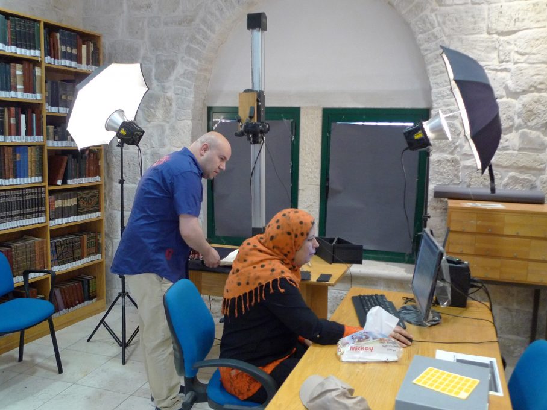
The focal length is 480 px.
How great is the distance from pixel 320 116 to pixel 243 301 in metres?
2.41

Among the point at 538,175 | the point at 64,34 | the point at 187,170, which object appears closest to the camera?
the point at 187,170

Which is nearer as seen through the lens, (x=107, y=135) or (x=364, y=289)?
(x=364, y=289)

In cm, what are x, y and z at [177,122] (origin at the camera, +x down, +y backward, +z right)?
(-72, -419, -84)

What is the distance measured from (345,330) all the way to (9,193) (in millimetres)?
2824

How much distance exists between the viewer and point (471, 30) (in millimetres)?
3321

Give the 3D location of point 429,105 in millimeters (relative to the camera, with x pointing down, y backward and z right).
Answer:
(-788, -3763, 1233)

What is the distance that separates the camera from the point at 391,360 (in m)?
1.83

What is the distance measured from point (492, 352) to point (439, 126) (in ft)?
4.27

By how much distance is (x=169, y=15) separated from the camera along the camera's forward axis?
4144 mm

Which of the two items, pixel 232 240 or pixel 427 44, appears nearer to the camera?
pixel 427 44

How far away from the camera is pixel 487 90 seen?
2.31 m

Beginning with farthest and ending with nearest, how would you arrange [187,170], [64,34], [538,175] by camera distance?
[64,34]
[538,175]
[187,170]

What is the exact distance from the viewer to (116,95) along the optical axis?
3.33m

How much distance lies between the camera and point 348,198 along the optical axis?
4.05 meters

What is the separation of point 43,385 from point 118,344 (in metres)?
0.67

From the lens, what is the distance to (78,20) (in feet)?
14.6

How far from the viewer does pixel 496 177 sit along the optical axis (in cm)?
337

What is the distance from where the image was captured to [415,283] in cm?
244

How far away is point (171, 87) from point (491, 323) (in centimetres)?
316

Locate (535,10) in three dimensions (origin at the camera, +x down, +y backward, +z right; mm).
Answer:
(-1296, -3167, 1748)

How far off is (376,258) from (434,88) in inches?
57.0

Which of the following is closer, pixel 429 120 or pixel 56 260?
pixel 429 120
